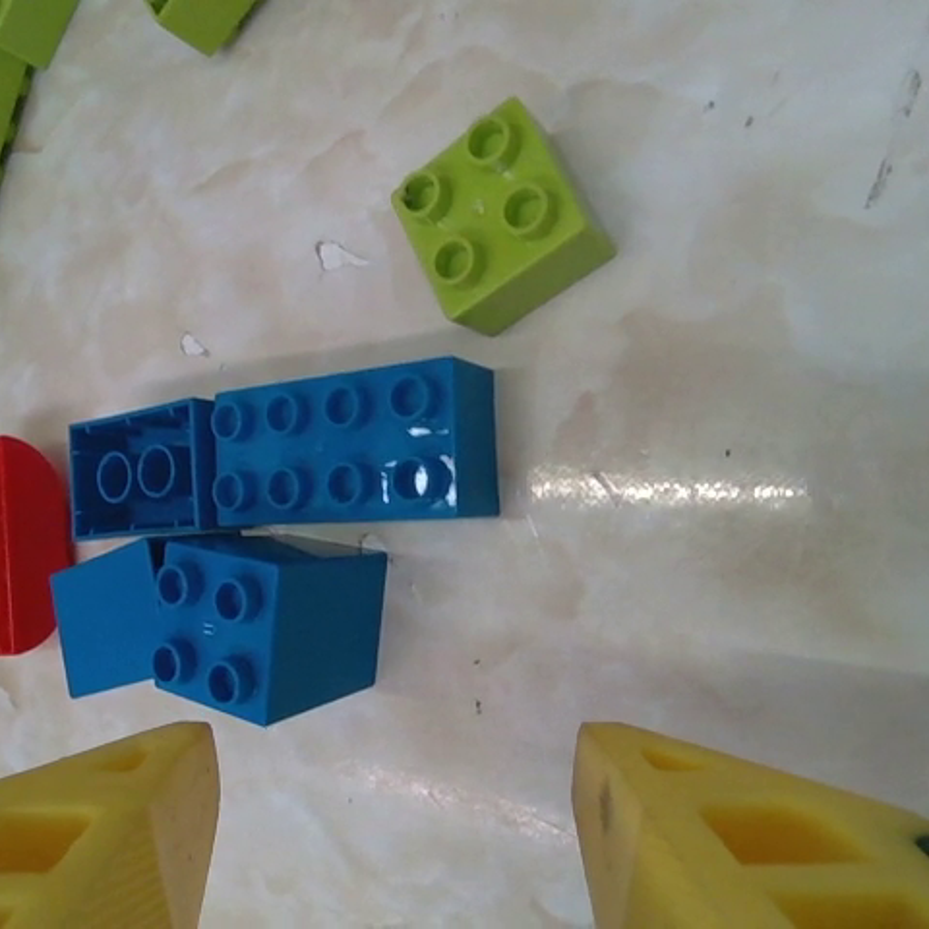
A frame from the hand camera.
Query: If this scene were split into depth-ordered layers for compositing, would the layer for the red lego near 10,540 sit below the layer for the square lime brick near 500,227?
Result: yes
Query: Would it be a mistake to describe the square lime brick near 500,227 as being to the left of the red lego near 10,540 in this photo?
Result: yes
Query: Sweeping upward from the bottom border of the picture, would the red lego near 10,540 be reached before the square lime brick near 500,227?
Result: yes
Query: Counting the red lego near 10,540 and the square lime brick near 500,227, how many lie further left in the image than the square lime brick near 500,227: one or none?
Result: one
